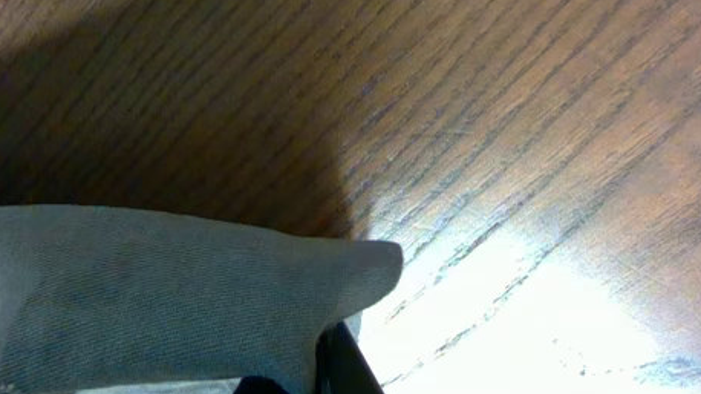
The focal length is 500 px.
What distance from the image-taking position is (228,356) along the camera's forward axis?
8.5 centimetres

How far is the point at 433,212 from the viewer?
132 millimetres

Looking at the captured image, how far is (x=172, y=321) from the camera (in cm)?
8.6

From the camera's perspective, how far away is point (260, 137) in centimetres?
12.7

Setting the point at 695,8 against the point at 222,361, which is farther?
the point at 695,8

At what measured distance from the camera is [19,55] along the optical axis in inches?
4.78

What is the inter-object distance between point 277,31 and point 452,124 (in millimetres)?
49

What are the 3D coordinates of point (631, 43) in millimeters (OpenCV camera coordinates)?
(65, -36, 119)

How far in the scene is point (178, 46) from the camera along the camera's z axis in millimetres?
120

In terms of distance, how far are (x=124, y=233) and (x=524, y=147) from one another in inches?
3.76

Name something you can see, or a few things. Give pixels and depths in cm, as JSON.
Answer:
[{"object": "leg hem", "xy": [175, 299], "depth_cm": 8.8}]

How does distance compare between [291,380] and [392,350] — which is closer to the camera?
[291,380]

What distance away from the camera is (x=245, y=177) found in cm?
13.0

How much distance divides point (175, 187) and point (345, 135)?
0.048 metres

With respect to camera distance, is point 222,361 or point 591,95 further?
point 591,95

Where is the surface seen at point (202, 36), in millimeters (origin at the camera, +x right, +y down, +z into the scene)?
(-37, -40, 120)

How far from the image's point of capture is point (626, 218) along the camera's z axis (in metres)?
0.132

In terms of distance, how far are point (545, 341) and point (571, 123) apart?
60mm
